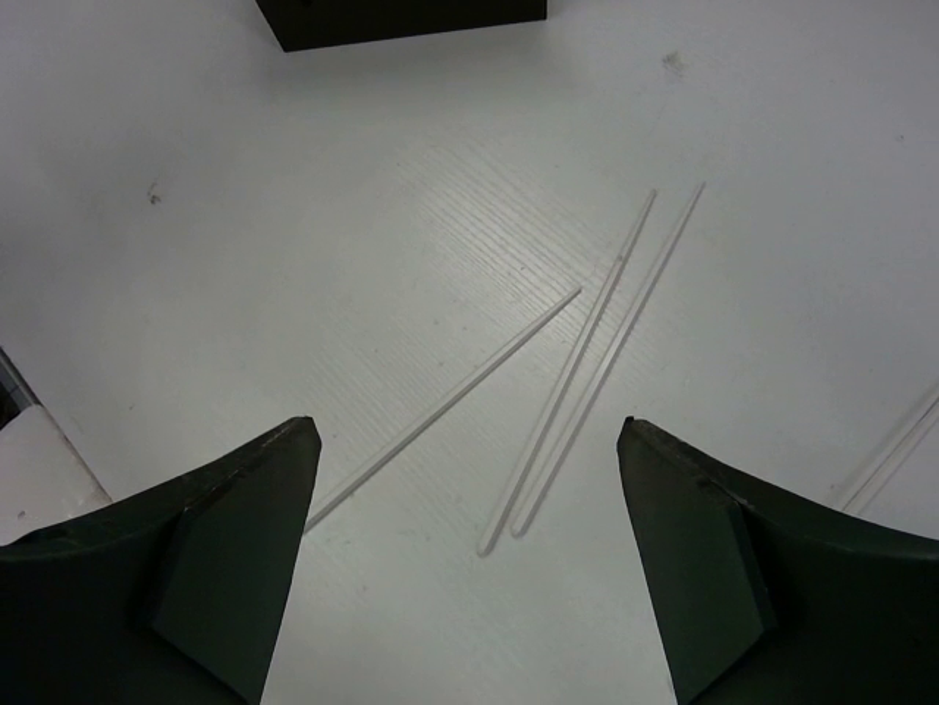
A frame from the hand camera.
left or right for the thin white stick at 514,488 right
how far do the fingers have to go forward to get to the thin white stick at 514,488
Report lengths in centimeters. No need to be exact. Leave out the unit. 6
